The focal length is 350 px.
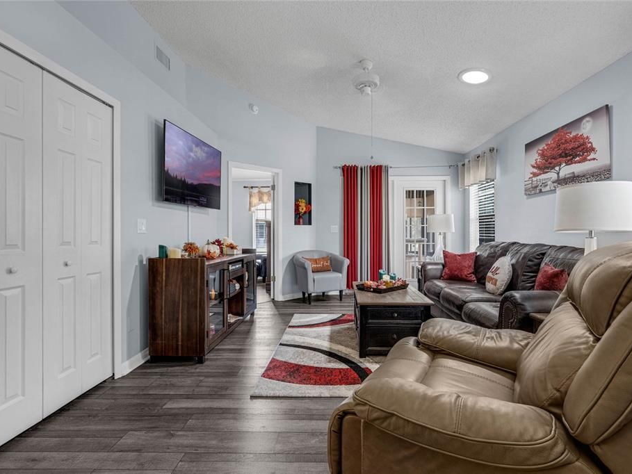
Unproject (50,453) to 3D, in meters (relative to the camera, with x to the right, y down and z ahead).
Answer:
(-1.29, 1.05, 1.75)

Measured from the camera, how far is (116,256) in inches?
105

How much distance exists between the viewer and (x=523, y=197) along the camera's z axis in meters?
4.19

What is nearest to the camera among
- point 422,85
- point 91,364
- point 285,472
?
point 285,472

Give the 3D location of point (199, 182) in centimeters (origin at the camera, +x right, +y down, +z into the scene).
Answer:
(-124, -59, 381)

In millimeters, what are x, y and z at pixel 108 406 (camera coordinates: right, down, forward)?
(-1274, 1048, 2206)

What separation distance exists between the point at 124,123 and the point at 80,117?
444 mm

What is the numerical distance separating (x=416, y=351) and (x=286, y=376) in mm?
1283

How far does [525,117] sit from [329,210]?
314 cm

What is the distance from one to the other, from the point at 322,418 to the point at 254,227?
688 centimetres

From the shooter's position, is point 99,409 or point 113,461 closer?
point 113,461

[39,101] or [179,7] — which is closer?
[39,101]

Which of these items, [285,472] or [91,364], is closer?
[285,472]

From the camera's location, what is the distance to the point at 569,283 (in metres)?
1.35

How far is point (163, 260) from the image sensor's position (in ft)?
9.66

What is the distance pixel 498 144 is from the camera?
15.8 ft

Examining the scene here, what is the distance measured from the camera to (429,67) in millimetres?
3348

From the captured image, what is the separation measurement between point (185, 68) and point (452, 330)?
3998 millimetres

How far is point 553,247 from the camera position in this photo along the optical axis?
329 cm

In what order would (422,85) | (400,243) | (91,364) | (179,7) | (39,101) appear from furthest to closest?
(400,243) > (422,85) > (179,7) > (91,364) > (39,101)

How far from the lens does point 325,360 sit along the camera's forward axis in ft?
9.62

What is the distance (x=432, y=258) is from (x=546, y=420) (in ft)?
17.9

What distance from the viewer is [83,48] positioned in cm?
236
